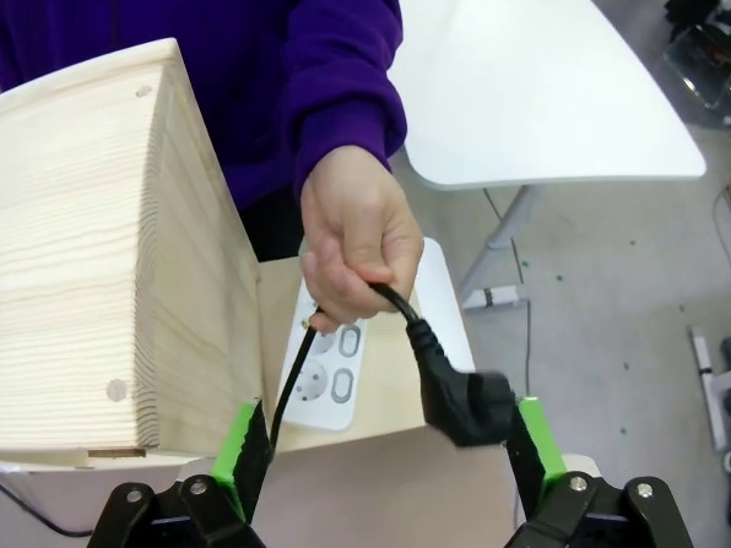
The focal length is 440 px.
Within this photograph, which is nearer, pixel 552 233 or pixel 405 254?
pixel 405 254

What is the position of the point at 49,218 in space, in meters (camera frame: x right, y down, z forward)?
(-0.136, -0.025, 0.157)

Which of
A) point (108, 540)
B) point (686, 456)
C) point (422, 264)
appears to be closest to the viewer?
point (108, 540)

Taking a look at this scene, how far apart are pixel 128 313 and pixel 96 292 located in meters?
0.018

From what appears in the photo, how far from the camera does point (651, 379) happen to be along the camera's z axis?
134.8cm

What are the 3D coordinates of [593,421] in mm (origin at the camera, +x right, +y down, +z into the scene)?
(754, 484, 1287)

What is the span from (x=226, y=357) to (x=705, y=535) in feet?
6.109

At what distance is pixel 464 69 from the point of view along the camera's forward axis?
0.696 meters

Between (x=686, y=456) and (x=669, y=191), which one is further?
(x=669, y=191)

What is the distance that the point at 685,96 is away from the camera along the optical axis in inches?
80.19

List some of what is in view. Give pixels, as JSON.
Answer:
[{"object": "plug", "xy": [466, 401]}]

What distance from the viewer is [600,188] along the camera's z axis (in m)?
1.680

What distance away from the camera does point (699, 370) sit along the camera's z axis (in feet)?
4.450

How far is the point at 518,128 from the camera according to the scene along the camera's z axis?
2.124ft

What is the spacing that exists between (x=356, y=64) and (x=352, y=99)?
32 millimetres

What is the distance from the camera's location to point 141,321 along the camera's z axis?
14.8 cm

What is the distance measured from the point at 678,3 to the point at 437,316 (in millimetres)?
2861

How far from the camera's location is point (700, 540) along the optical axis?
43.42 inches
